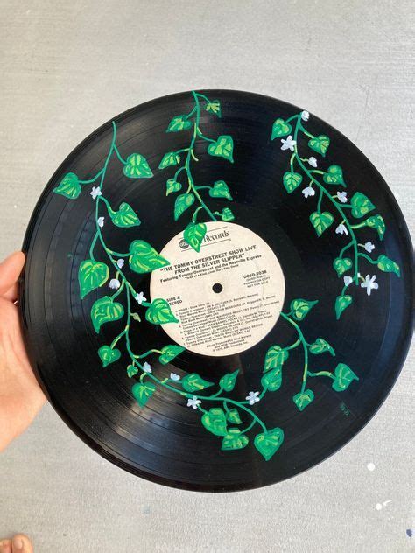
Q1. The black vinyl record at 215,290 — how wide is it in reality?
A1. 11.9 inches

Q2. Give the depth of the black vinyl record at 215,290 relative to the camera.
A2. 20.4 inches

